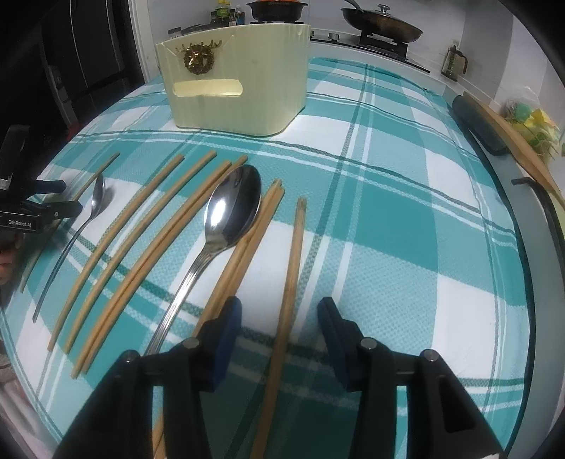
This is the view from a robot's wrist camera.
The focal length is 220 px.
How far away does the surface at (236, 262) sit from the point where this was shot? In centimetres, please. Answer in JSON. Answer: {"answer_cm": 13.6}
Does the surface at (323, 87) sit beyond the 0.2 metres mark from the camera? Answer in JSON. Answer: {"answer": true}
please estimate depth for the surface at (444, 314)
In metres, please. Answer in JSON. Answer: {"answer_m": 0.114}
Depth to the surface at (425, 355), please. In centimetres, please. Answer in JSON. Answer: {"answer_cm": 6.5}
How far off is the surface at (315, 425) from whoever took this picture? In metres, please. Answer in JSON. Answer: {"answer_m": 0.086}
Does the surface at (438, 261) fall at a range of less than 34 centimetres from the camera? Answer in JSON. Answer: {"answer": true}
